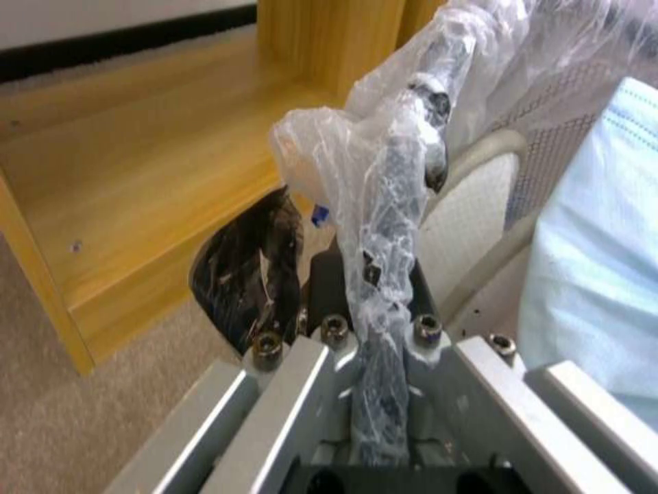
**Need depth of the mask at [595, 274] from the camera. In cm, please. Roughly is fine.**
13 centimetres

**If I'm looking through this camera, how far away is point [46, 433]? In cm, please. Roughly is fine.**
38 centimetres

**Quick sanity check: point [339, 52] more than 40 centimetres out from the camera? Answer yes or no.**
Yes

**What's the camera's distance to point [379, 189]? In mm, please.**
99 millimetres

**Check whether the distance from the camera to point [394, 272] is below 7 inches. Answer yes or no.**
Yes

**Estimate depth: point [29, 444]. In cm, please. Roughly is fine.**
37 centimetres

